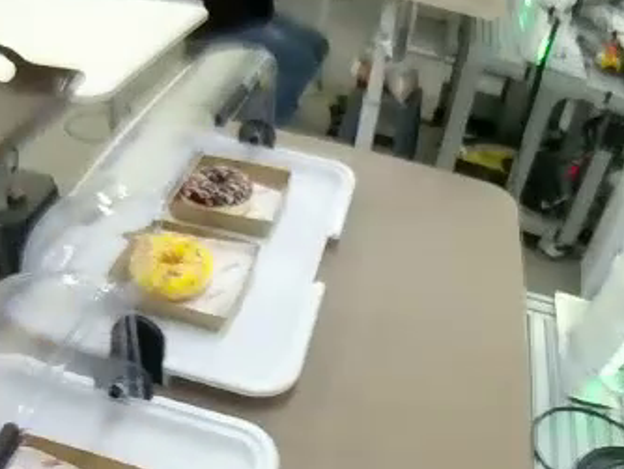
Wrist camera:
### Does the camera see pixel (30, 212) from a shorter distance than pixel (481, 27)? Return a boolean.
true

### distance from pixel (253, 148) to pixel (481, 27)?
about 1479 mm

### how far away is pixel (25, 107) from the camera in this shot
about 630 mm

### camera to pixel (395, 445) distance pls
about 617 mm

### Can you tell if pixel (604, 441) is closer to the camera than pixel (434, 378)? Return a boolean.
false

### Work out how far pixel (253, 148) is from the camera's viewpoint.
about 975 mm

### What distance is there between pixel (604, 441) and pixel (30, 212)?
about 1316 mm

